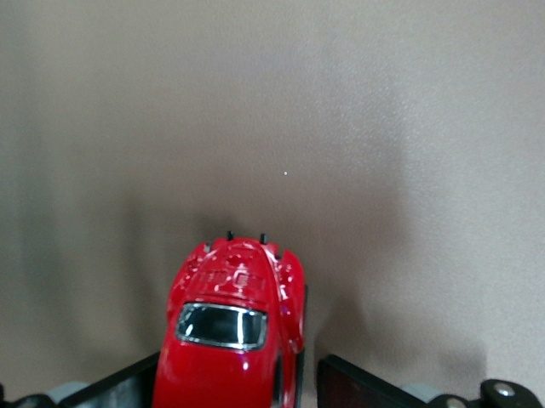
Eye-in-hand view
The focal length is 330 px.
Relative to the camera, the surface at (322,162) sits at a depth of 12.4 cm.
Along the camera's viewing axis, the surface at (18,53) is 13.6 cm out.
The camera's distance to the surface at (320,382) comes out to 12.6 cm.
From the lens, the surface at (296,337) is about 11.6 cm away.
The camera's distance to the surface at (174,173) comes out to 13.2 cm.
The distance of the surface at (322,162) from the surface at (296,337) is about 6.4 cm.
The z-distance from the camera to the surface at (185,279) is 11.4 cm.
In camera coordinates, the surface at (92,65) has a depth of 13.2 cm.
